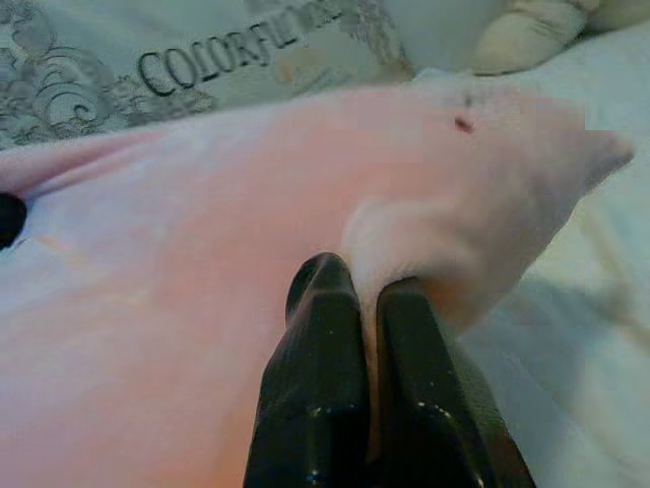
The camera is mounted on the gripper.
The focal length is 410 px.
Tell me the distance from the camera to pixel (433, 229). Report lengths in millimetres. Return JSON.
=> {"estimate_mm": 97}
If you measured from the camera, how much farther would pixel (42, 18) be than pixel (624, 463)? Report lengths in millimetres. Return JSON.
=> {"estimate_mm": 206}
Say which is more distant from the camera: pixel (110, 45) or pixel (523, 257). Return JSON.
=> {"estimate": "pixel (110, 45)"}
Estimate the distance from the camera to pixel (259, 33). Report lengths in millimetres. Return JSON.
=> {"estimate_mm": 728}
